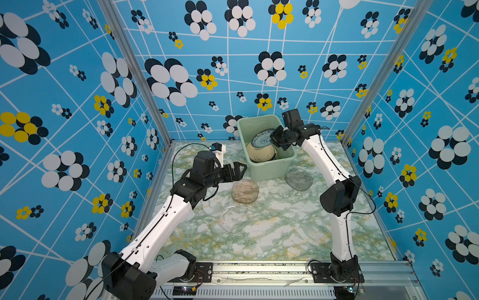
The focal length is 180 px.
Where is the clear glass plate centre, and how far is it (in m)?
(233, 219), 0.898 m
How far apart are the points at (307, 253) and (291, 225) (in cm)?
13.3
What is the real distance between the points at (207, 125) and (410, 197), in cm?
108.8
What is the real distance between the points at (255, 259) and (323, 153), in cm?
53.2
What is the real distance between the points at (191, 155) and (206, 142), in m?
0.135
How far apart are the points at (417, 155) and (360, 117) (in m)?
0.405
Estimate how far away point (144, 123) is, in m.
0.995
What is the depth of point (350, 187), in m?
0.586
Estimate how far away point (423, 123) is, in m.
0.715
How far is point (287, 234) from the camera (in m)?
0.852
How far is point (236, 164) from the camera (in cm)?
64.9
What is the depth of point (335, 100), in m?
1.043
